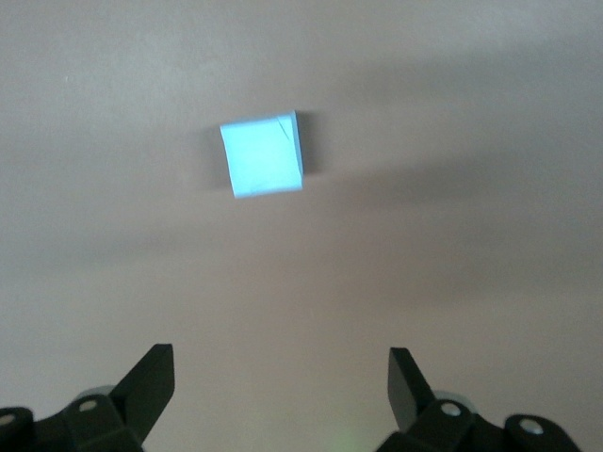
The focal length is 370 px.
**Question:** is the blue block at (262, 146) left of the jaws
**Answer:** Yes

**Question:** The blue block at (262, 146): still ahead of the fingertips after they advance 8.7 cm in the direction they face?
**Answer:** Yes

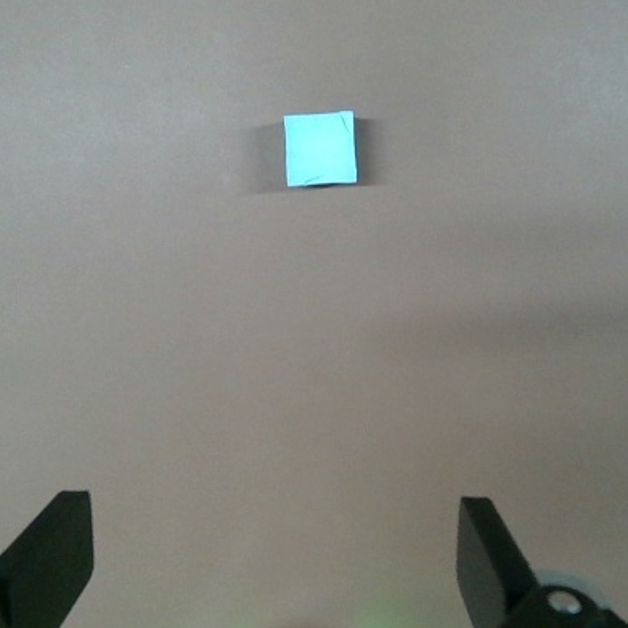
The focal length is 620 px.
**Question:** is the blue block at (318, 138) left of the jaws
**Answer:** No

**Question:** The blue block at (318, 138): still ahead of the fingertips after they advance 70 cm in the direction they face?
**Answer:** No

